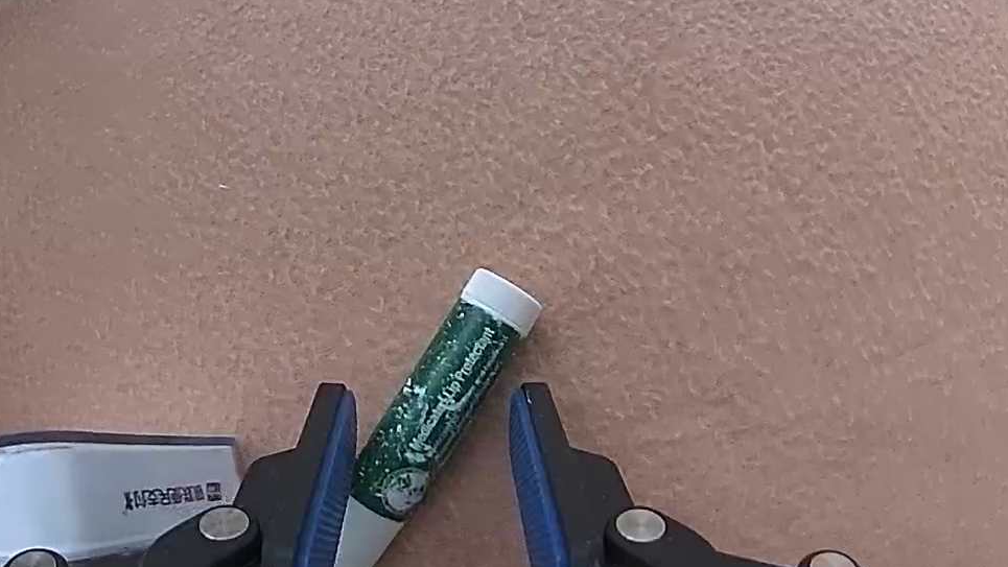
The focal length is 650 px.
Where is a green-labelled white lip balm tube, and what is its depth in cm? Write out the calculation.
Location: (429, 414)
Endpoints: (387, 409), (452, 450)
Size in pixels = sqrt((452 - 387)^2 + (450 - 409)^2) = 77 px
Physical size ≈ 1.5 cm
Depth = focal length * physical size / size in pixels = 650 * 1.5 / 77 = 12.7 cm
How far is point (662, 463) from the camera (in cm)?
12.1
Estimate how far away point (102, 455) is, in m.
0.091
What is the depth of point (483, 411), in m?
0.132
